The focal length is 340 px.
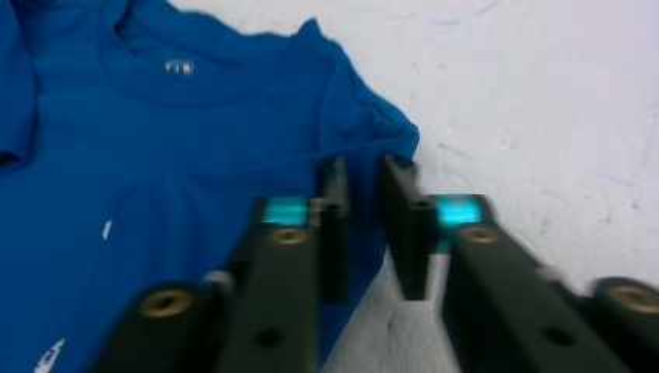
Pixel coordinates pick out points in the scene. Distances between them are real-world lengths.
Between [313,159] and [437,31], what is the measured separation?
0.326 feet

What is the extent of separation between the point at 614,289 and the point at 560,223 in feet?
0.209

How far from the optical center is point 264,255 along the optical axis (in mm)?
63

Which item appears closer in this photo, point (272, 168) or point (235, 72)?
point (272, 168)

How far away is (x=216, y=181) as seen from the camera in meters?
0.123

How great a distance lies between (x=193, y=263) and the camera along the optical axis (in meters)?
0.106

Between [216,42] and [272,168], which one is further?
[216,42]

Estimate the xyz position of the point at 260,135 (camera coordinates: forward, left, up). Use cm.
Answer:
(14.2, 2.9, 2.1)

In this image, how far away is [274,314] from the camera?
0.049 meters

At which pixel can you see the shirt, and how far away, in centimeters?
(156,156), 14.7 centimeters

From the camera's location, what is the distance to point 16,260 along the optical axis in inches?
5.23

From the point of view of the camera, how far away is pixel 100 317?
11.6 cm

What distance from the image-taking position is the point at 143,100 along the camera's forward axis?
16.3cm

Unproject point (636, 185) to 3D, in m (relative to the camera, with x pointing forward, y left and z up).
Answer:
(0.114, -0.105, 0.000)

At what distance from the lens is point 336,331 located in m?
0.101

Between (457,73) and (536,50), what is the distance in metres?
0.037

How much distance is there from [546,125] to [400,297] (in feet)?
0.289

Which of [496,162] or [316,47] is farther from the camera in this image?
[316,47]
